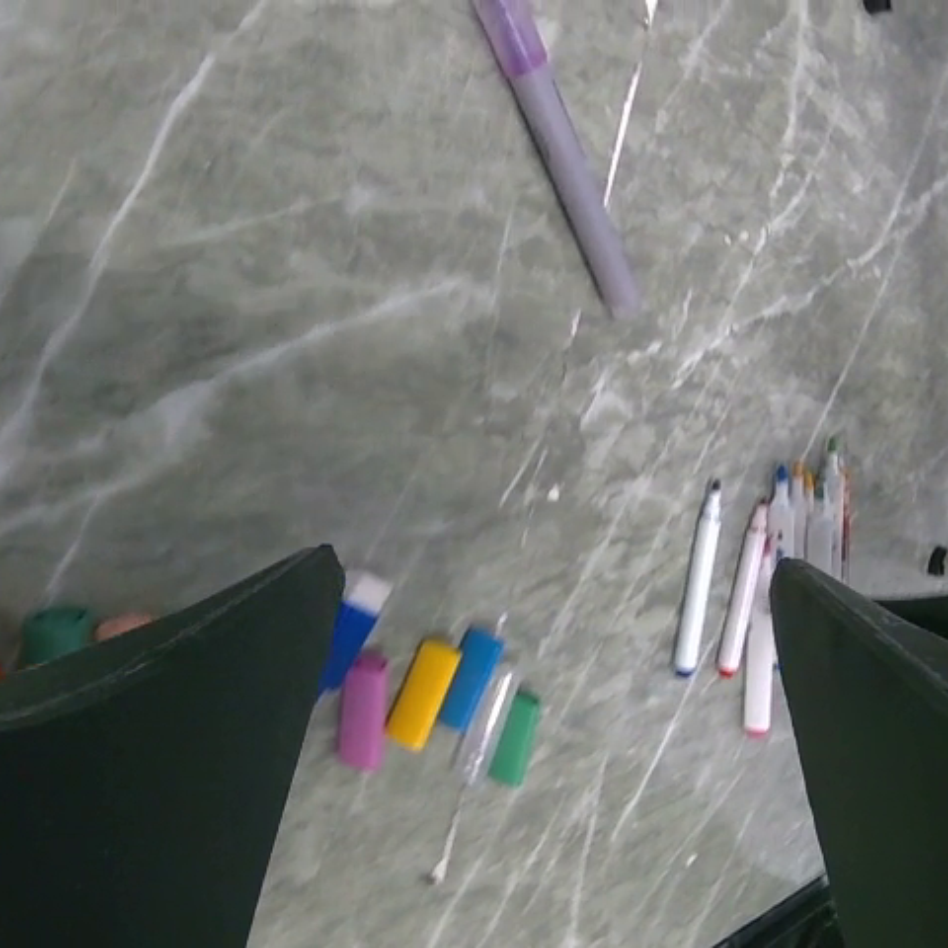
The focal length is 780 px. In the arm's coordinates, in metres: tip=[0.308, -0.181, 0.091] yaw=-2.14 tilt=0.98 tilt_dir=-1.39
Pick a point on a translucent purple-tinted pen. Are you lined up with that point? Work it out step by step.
Translucent purple-tinted pen: at (510, 54)
Where the gripper would land, going straight down: (339, 487)
Gap right in the image ≈ 0.051 m
Gap up in the image ≈ 0.109 m
Image right, in the arm's axes = (cos(yaw), sin(yaw)) = (cos(-2.14), sin(-2.14)) = (-0.539, -0.842)
Image up, in the arm's axes = (-sin(yaw), cos(yaw)) = (0.842, -0.539)
Move = gap right × image right + gap up × image up = 0.051 × (-0.539, -0.842) + 0.109 × (0.842, -0.539) = (0.064, -0.102) m
Target = tip + move = (0.308, -0.181) + (0.064, -0.102) = (0.372, -0.283) m
Length of the move = √(0.064² + (-0.102)²) = 0.120 m
Lined up (within 0.02 m)? 0.120 ≥ 0.02, so no
